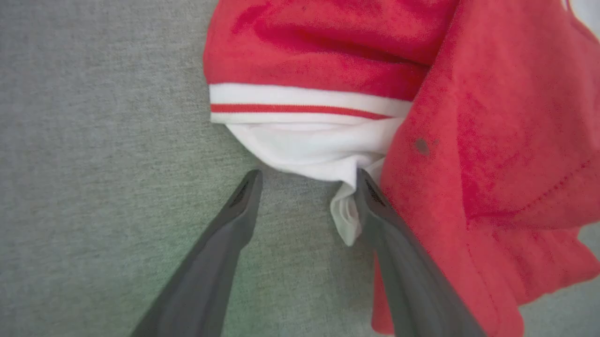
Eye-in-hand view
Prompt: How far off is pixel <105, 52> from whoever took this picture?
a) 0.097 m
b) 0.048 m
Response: a

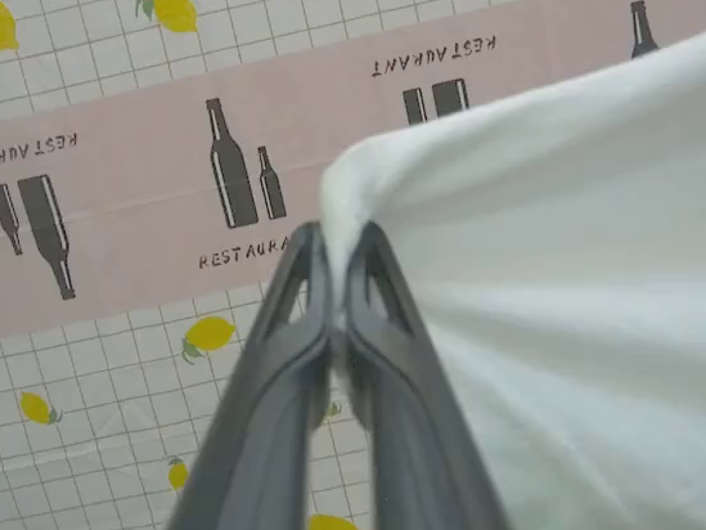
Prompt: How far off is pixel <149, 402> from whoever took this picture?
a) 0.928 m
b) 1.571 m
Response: a

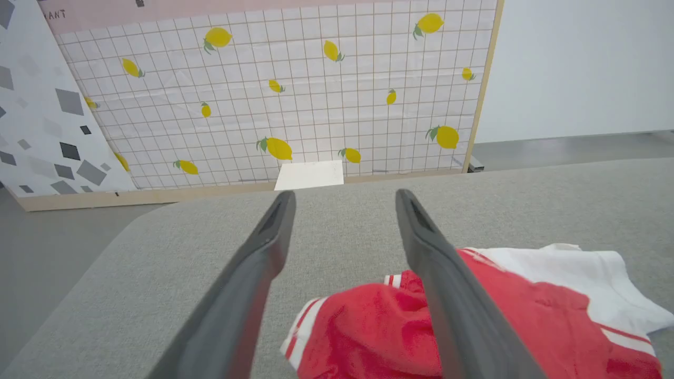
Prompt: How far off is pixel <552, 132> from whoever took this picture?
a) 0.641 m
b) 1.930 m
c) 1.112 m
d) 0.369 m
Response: c

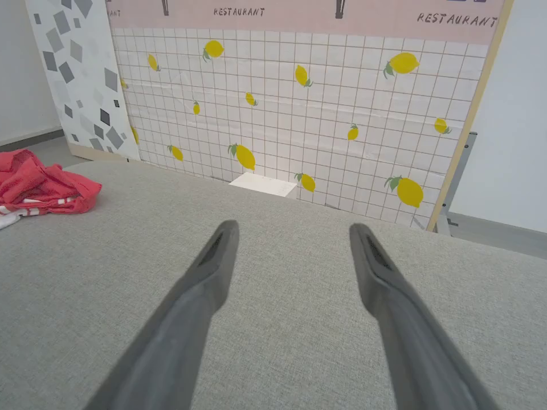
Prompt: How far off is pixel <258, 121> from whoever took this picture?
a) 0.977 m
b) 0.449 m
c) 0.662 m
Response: a

